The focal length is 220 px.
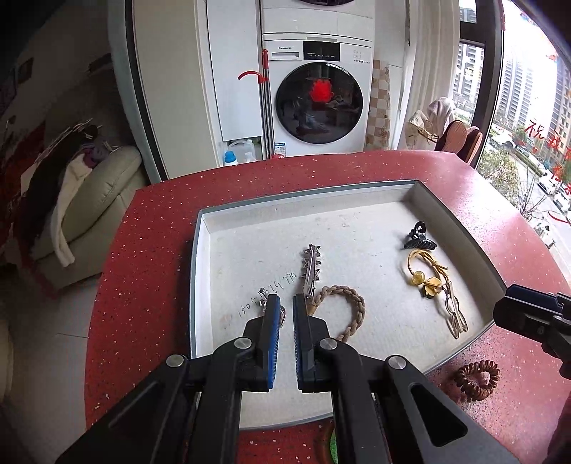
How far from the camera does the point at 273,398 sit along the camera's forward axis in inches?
5.20

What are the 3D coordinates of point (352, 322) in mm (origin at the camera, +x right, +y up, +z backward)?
(53, -65, -170)

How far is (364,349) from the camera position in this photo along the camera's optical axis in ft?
0.50

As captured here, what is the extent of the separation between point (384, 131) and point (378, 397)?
59.35 inches

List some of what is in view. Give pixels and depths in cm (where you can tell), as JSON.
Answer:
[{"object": "washing machine", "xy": [318, 96], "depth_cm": 97.3}, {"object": "shallow grey tray", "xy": [202, 271], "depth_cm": 19.4}, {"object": "silver star clip", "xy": [311, 270], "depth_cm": 19.9}, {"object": "sofa", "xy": [89, 200]}, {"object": "brown spiral hair tie", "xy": [476, 384]}, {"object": "yellow hair tie", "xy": [423, 271]}]

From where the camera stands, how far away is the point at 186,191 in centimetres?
32.3

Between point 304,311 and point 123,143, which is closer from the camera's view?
point 304,311

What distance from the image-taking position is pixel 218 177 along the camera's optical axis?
342 millimetres

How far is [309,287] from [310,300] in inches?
0.44

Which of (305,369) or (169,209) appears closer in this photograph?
(305,369)

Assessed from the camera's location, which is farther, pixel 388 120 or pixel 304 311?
pixel 388 120

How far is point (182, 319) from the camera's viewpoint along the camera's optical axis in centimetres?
18.0

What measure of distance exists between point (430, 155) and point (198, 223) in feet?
1.64

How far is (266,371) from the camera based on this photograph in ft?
0.23

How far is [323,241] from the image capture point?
0.762 ft

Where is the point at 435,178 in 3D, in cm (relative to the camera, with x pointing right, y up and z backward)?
(28.2, 12.6, -33.9)

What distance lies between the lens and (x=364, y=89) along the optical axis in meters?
0.96

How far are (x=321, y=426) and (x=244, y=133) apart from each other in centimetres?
128.7
